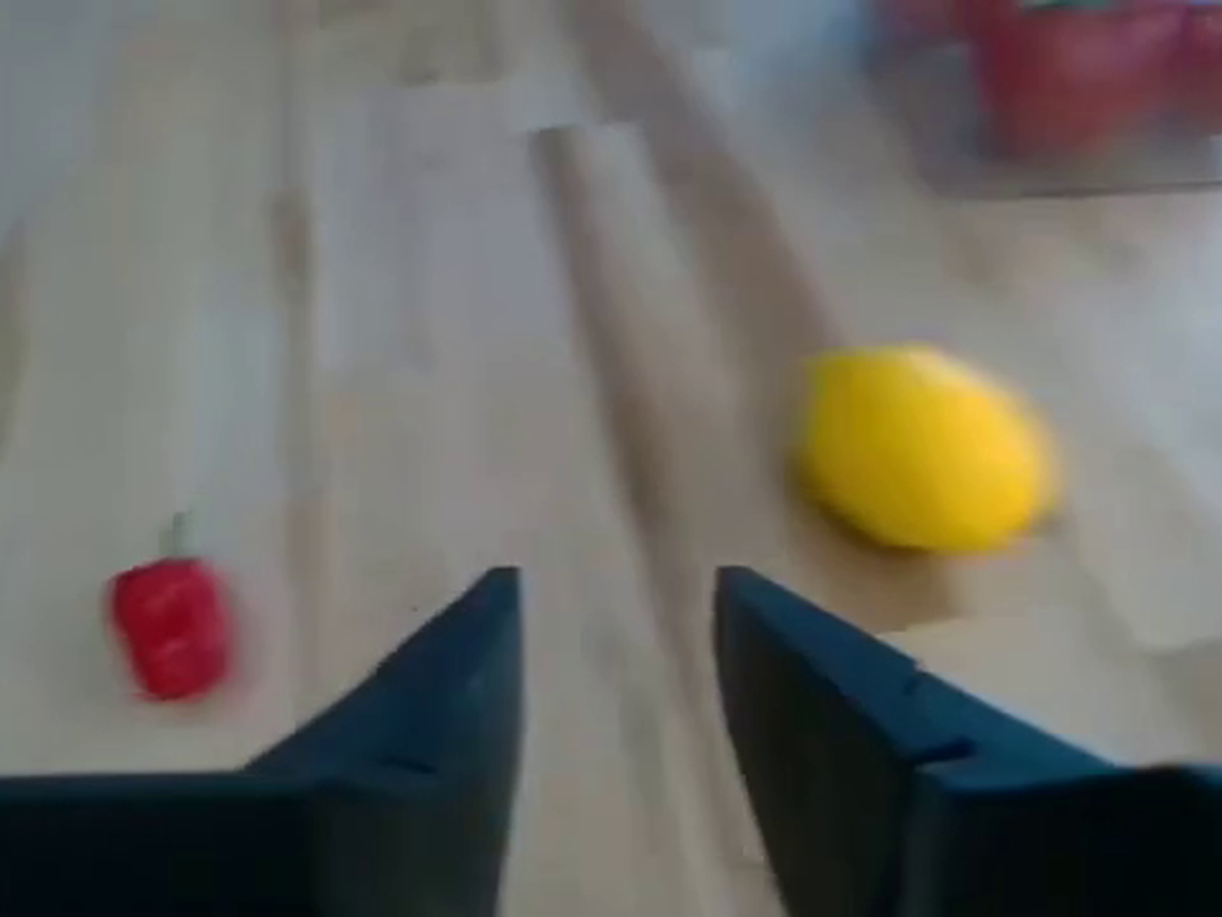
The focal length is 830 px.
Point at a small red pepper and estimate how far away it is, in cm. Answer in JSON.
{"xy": [169, 594], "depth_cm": 20.6}
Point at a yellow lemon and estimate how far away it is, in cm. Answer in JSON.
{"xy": [922, 459], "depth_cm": 21.3}
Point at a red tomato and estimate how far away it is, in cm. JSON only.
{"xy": [1075, 77], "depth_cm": 29.6}
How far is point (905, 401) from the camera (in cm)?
21.7
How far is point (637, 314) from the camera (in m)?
0.29
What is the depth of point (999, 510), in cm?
21.8
